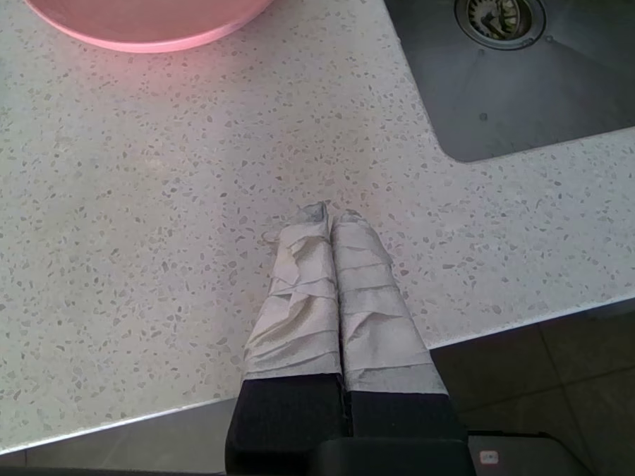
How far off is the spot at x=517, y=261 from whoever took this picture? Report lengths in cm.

The depth is 26.6 centimetres.

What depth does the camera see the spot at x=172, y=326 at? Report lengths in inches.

Estimated at 9.8 inches.

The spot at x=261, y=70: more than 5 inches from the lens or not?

yep

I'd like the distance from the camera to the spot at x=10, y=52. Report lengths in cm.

I'd estimate 29.8 centimetres.

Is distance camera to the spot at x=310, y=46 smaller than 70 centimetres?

yep

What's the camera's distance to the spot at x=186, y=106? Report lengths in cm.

The spot at x=186, y=106 sits about 29.1 centimetres away.

